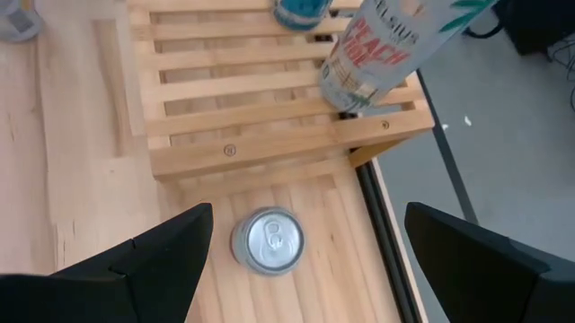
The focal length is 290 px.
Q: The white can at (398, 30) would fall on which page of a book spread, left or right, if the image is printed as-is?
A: right
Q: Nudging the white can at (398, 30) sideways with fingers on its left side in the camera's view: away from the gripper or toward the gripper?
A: away from the gripper
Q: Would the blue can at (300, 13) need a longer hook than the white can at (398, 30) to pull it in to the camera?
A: yes
